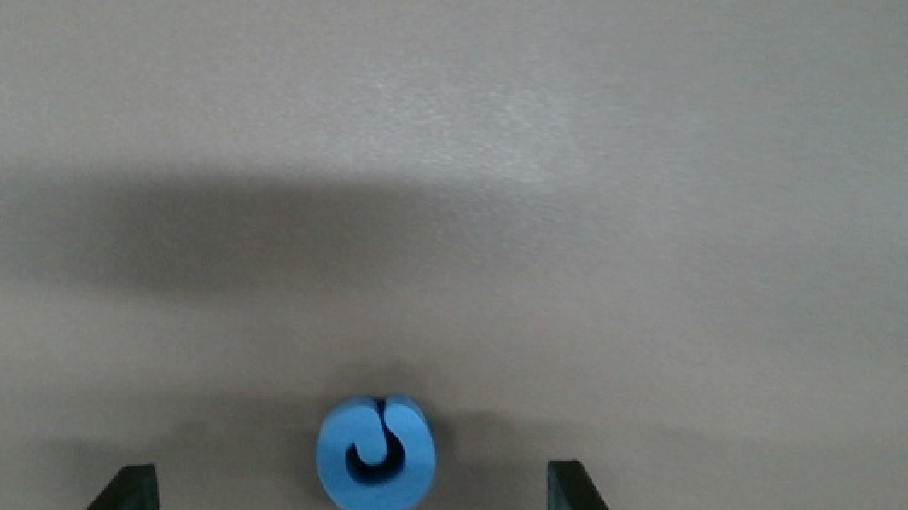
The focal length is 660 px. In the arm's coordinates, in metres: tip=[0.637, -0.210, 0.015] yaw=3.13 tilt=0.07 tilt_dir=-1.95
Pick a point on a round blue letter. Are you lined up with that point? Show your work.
Round blue letter: at (376, 457)
Where the gripper would land: (356, 455)
Error right in the image ≈ 0.005 m
Error up in the image ≈ -0.001 m
Image right, in the arm's axes = (cos(yaw), sin(yaw)) = (cos(3.13), sin(3.13)) = (-1.000, 0.012)
Image up, in the arm's axes = (-sin(yaw), cos(yaw)) = (-0.012, -1.000)
Move = error right × image right + error up × image up = 0.005 × (-1.000, 0.012) + (-0.001) × (-0.012, -1.000) = (-0.005, 0.001) m
Target = tip + move = (0.637, -0.210) + (-0.005, 0.001) = (0.632, -0.209) m
Length of the move = √((-0.005)² + 0.001²) = 0.005 m
Lined up (within 0.02 m)? 0.005 < 0.02, so yes
